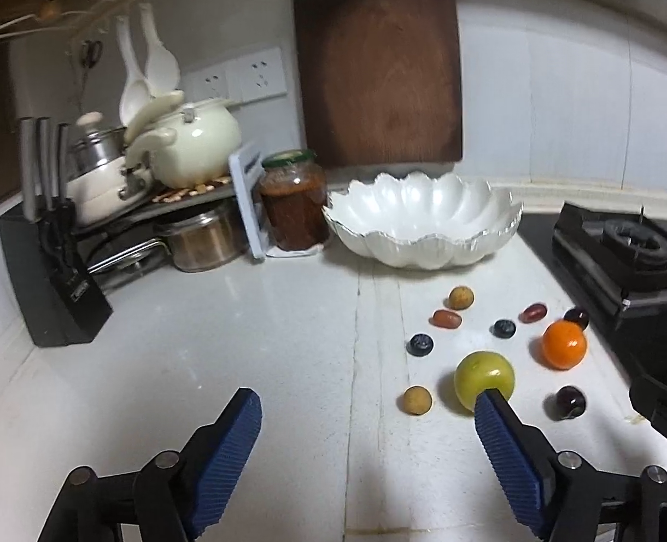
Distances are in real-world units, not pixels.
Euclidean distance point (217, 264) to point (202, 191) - 12.5 cm.
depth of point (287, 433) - 24.4 cm.
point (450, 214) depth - 54.3 cm.
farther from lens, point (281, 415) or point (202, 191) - Point (202, 191).
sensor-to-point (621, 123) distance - 45.9 cm.
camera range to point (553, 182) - 55.9 cm.
